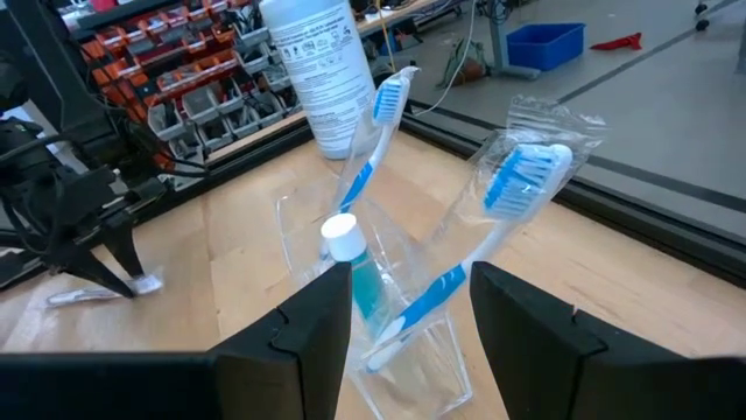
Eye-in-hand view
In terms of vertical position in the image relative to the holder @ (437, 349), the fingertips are further up.
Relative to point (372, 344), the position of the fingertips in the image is higher.
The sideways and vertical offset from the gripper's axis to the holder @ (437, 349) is 3 cm right and 11 cm down.
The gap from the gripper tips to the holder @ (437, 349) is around 15 cm.
